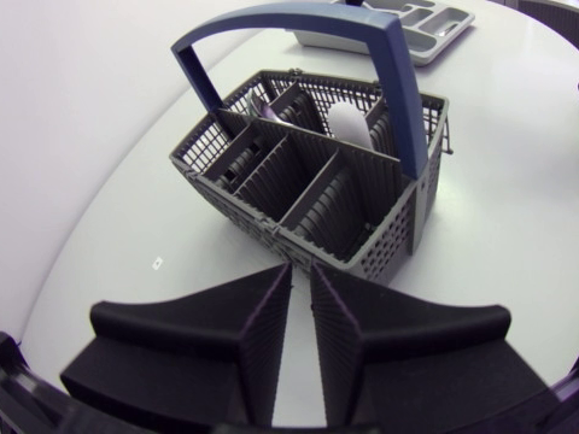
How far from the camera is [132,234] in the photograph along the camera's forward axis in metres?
0.41

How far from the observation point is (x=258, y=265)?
0.29 metres

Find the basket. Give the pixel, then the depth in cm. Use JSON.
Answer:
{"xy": [323, 205], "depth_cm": 19.3}

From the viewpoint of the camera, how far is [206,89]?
24.5 centimetres

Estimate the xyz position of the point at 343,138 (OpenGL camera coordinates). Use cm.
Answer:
(3.7, 5.5, -18.1)

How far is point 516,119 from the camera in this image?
25.4cm

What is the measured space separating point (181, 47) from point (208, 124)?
97mm

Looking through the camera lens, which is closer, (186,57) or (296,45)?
(186,57)

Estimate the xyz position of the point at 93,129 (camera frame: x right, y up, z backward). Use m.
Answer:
(-0.474, 0.198, -0.509)

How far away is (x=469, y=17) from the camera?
1.194 ft

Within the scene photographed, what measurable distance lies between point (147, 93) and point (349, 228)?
25.30 inches

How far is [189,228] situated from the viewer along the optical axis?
0.36 m

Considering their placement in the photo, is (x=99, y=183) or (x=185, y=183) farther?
(x=99, y=183)

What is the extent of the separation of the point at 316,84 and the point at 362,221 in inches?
5.54

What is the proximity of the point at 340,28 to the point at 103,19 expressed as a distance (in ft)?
2.24

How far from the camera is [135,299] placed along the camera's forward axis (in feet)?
1.10

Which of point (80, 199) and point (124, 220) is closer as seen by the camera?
point (124, 220)

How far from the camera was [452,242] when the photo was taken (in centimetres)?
22.6
